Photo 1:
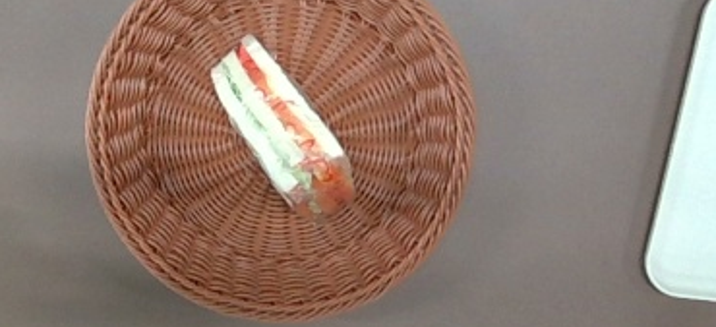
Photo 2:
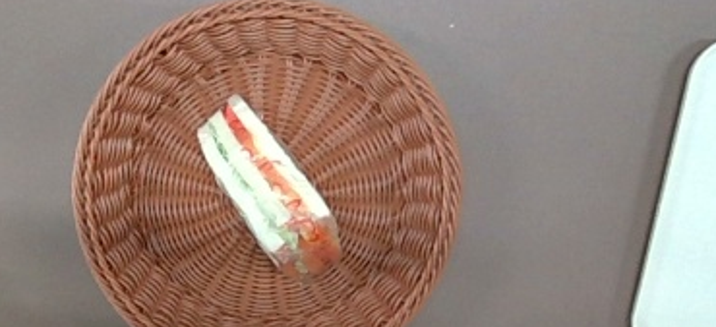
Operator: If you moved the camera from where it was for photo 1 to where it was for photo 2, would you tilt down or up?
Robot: up
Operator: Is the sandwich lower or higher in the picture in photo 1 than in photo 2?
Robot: higher
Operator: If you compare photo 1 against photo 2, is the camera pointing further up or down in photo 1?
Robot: down
